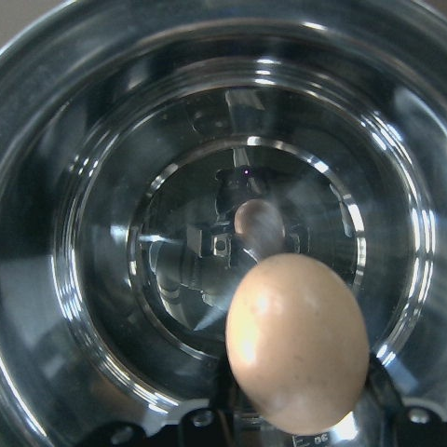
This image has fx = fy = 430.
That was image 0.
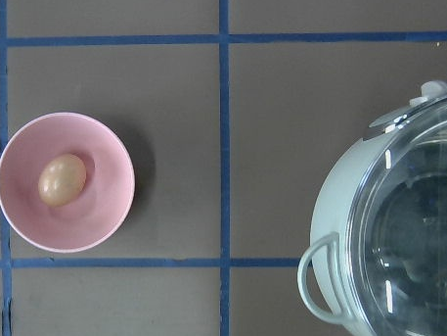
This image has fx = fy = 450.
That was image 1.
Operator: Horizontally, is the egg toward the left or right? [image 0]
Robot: right
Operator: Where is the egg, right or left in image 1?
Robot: left
